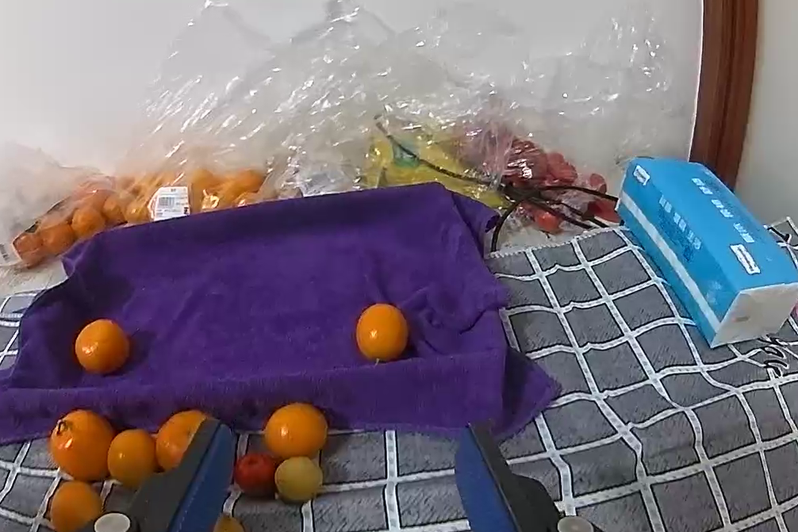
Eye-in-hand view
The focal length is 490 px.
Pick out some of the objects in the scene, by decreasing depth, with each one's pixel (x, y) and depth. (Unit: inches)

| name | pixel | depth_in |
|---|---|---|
| orange fruit | [113, 208] | 20.4 |
| orange fruit | [87, 220] | 19.6 |
| orange fruit | [57, 238] | 19.1 |
| orange fruit | [29, 246] | 18.1 |
| orange fruit | [101, 346] | 12.4 |
| orange fruit | [381, 329] | 11.6 |
| orange fruit | [295, 430] | 9.9 |
| orange fruit | [80, 442] | 9.8 |
| orange fruit | [173, 438] | 9.7 |
| orange fruit | [132, 460] | 9.7 |
| red fruit | [254, 473] | 9.5 |
| yellow-green fruit | [297, 480] | 9.2 |

